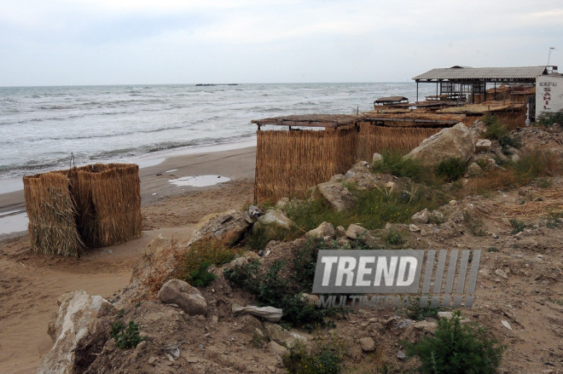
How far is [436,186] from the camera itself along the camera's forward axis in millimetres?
8570

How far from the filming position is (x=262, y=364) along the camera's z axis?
3602 millimetres

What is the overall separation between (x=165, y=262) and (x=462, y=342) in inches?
102

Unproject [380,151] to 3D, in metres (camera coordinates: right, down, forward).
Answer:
(1.89, -0.68, 9.96)

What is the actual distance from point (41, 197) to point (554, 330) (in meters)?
6.90

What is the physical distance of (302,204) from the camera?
743cm

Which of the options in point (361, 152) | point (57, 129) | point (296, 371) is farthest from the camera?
point (57, 129)

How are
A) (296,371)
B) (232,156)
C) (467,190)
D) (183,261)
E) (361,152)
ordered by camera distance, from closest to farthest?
(296,371) < (183,261) < (467,190) < (361,152) < (232,156)

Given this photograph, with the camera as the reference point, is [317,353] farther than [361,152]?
No

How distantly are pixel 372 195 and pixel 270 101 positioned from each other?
48.5 metres

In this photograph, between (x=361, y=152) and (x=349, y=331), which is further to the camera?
(x=361, y=152)

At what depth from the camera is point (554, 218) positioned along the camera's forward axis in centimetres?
701

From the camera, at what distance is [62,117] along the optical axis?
34.3 meters

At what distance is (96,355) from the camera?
12.0 ft

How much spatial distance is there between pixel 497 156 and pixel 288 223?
17.8ft

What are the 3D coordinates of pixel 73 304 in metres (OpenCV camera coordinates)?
(-1.82, 1.03, 4.58)

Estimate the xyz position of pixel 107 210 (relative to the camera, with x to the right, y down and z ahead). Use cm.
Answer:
(-275, 38, 823)

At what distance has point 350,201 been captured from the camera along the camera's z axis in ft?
24.4

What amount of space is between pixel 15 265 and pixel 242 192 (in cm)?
606

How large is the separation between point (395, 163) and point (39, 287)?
5.65 metres

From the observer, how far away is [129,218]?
854 cm

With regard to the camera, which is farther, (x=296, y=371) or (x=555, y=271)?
(x=555, y=271)

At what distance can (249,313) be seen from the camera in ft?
14.0
